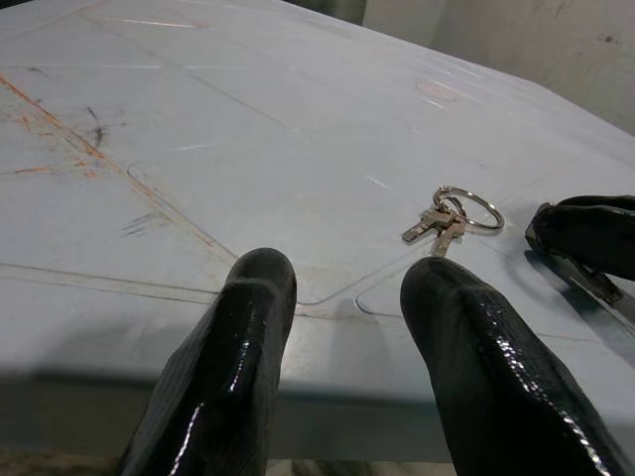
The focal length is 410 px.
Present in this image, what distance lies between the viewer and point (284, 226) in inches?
6.73

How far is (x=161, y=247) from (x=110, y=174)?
5.1 centimetres

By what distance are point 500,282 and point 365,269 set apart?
0.066 metres

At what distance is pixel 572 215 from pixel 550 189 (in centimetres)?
12.2

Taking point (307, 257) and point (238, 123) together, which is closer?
point (307, 257)

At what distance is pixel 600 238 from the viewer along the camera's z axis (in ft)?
0.589

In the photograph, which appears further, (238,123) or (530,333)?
(238,123)

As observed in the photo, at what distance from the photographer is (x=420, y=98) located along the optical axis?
1.366 ft

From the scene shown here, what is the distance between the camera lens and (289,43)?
1.483 feet

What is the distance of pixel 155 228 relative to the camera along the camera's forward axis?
14.7cm

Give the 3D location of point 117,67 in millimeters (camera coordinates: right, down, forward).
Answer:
(-131, -110, 255)

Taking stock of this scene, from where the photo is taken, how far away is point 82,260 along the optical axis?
4.96 inches

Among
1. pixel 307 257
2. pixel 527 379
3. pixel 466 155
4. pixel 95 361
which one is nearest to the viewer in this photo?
pixel 527 379

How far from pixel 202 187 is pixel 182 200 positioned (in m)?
0.014

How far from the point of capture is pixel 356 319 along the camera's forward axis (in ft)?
0.458

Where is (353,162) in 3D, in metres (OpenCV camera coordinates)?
(0.018, -0.047, 0.242)

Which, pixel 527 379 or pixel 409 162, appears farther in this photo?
pixel 409 162

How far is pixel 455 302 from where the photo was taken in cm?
7.7

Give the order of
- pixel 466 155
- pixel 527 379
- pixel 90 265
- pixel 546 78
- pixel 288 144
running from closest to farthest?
pixel 527 379 < pixel 90 265 < pixel 288 144 < pixel 466 155 < pixel 546 78

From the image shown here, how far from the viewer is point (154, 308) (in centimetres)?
12.0

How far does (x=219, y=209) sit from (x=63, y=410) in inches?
3.48

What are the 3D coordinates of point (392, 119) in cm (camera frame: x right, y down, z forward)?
(5.7, -10.0, 33.2)

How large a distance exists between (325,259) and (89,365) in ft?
0.289
